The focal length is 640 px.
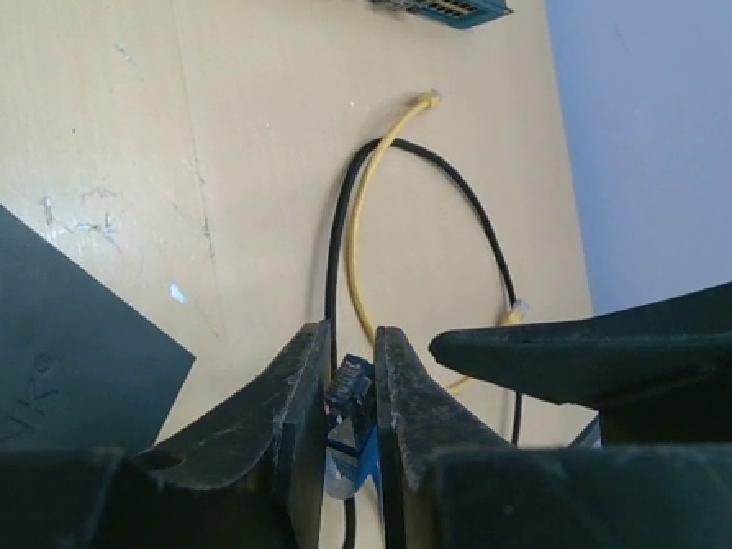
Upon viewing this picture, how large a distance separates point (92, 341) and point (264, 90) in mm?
180

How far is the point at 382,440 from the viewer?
0.082m

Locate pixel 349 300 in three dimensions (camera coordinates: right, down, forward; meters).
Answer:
(-0.010, 0.016, 0.395)

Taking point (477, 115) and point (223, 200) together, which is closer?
point (223, 200)

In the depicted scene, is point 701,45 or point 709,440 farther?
point 701,45

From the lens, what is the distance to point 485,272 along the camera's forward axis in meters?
0.558

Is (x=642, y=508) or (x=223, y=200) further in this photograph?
(x=223, y=200)

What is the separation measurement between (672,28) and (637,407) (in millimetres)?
680

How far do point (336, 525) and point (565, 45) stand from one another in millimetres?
669

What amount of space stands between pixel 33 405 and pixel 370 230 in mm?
250

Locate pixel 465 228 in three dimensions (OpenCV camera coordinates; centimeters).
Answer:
(8.4, -3.8, 53.4)

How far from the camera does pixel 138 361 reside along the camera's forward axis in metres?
0.243

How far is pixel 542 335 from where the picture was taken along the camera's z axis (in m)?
0.180

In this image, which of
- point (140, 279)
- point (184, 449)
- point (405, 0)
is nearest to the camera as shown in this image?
point (184, 449)

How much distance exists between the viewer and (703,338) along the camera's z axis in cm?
17.1

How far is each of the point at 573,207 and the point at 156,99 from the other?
607mm

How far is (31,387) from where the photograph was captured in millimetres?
210

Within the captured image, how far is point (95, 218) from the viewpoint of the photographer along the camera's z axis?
262mm

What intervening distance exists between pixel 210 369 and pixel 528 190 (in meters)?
0.455

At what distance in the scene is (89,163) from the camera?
0.262 metres

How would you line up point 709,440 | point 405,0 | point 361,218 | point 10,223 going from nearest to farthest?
point 709,440
point 10,223
point 361,218
point 405,0

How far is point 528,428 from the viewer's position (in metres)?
0.592

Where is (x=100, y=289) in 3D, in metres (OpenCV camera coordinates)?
(-0.096, 0.005, 0.233)
